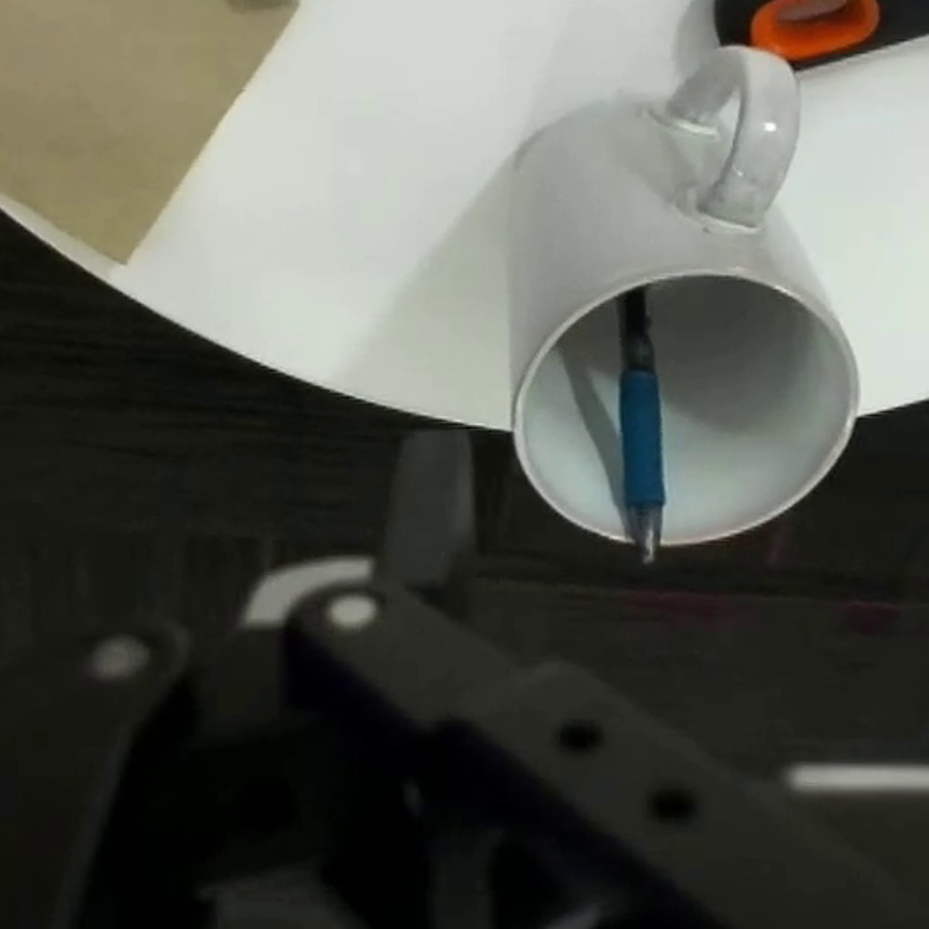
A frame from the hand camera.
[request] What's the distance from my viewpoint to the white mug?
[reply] Roughly 37.7 cm.
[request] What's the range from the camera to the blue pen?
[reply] Roughly 34.9 cm.
